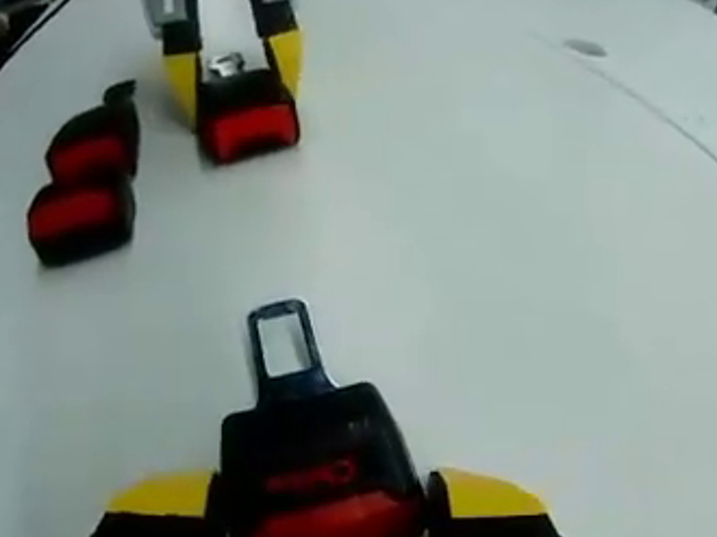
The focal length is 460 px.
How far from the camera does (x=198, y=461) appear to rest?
13.0 centimetres

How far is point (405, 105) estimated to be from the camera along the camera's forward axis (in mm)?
280

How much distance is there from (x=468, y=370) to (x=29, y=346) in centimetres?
17.7

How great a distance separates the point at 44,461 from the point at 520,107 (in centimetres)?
32.0

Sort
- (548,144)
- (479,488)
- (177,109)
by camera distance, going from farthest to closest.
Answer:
(177,109), (548,144), (479,488)

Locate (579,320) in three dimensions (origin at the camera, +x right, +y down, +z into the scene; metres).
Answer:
(0.087, 0.020, 0.166)

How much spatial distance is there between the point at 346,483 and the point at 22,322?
164 millimetres

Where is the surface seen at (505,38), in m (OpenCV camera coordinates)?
(0.139, -0.211, 0.372)

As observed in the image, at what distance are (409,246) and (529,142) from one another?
0.117 meters

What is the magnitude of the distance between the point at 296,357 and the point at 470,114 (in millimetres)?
198

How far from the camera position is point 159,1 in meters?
0.228

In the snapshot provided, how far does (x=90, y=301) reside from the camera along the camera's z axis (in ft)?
0.575

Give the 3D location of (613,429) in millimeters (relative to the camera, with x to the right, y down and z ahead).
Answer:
(89, 54, 134)

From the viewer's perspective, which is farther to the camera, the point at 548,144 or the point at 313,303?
the point at 548,144

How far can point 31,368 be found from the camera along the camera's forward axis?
15.0cm

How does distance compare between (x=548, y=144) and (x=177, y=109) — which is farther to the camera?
(x=177, y=109)

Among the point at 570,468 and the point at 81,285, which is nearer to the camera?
the point at 570,468

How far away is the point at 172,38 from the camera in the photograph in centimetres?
23.6

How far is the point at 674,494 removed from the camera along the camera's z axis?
4.52 inches

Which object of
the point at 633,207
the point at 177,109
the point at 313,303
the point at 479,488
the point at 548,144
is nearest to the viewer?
the point at 479,488

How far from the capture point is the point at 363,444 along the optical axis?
112 millimetres

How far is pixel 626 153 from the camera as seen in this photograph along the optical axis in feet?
0.815

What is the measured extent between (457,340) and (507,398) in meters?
0.029
